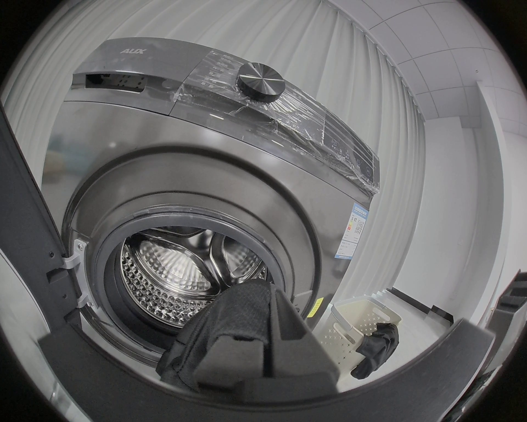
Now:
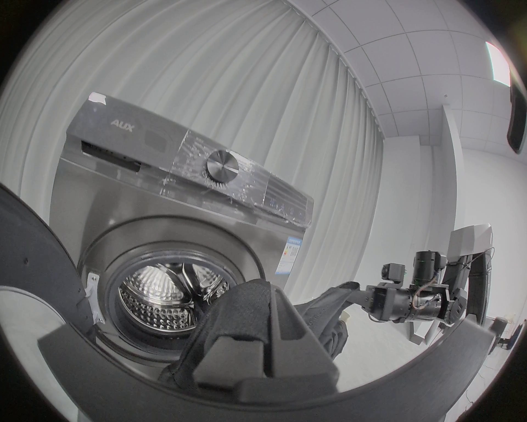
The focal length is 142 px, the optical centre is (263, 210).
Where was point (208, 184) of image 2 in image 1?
[240, 100]
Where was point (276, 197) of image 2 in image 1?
[338, 139]
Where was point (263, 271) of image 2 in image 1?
[320, 252]
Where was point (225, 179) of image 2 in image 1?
[266, 93]
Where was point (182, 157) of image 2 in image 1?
[203, 69]
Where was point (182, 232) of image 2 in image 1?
[198, 175]
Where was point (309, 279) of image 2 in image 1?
[353, 276]
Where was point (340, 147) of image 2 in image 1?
[384, 125]
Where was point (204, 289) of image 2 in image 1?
[235, 280]
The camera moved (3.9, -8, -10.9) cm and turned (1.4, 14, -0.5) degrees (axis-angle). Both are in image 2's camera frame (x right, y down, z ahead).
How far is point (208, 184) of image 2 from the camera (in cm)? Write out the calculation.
In image 1: (240, 100)
Lens distortion: too large to triangulate
Depth ≈ 24.1 cm
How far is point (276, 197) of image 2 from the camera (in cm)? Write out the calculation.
In image 1: (338, 139)
Lens distortion: too large to triangulate
Depth ≈ 34.0 cm
